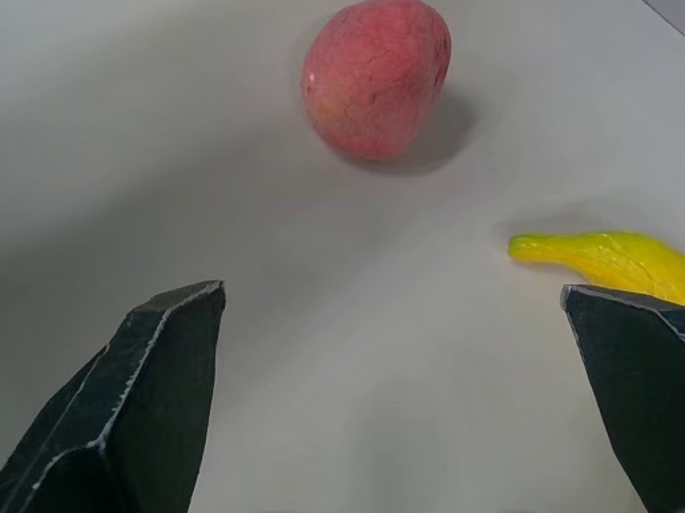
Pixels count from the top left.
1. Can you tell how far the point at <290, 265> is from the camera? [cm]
Maybe 20.4 cm.
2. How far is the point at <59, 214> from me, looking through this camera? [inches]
7.9 in, roughly.
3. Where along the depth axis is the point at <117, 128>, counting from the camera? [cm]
Its depth is about 21.6 cm.
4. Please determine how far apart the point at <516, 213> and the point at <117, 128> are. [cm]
17.2 cm or so.
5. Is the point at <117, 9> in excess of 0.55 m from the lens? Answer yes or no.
no
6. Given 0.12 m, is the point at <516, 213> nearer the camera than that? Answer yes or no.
no
